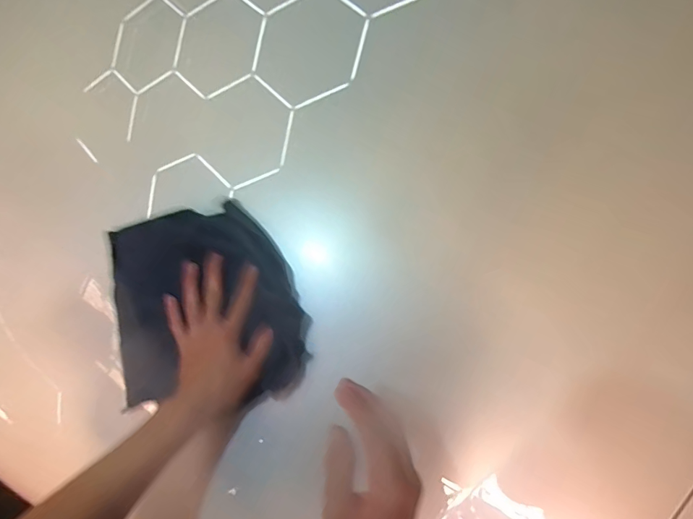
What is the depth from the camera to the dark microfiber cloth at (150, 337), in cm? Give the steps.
Opposite edges: (242, 207), (242, 405)
Real size parallel to the image plane ≈ 23.8 cm
Size in the image = 405 − 207 = 198 px
Focal length ≈ 410 px
Depth = focal length × real size / size in the image = 410 × 23.8 / 198 = 49.3 cm
